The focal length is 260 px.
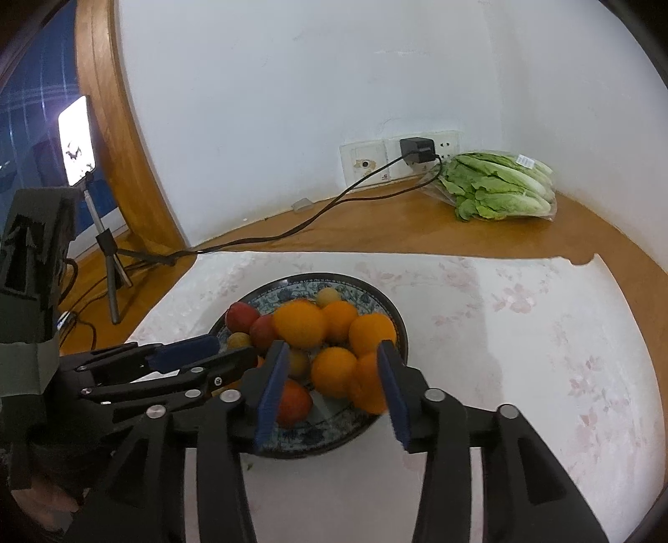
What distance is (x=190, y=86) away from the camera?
28.3cm

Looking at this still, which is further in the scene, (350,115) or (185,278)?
(350,115)

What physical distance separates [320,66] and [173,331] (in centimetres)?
45.7

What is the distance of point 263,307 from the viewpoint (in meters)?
0.247

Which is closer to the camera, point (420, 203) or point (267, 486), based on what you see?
point (267, 486)

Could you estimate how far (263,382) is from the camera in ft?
0.279

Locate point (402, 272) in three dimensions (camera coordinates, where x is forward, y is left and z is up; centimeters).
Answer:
(26.3, -7.0, 0.8)

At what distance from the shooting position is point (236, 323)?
20.8 cm

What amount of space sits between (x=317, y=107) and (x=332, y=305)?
1.182ft

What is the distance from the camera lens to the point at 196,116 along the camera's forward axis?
319 mm

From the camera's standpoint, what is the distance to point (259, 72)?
1.006ft

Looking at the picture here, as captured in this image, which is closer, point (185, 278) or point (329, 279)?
point (329, 279)

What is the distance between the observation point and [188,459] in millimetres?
140

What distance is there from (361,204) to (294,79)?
0.826 feet

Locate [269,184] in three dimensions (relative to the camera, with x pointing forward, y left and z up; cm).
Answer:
(43.1, 11.8, 17.2)

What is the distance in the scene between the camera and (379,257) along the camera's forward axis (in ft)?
0.957

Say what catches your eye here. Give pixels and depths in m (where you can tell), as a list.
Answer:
- large orange (298,323): 0.171 m
- blue patterned plate (375,301): 0.217 m
- tripod (106,242)

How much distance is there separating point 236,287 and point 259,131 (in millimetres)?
270
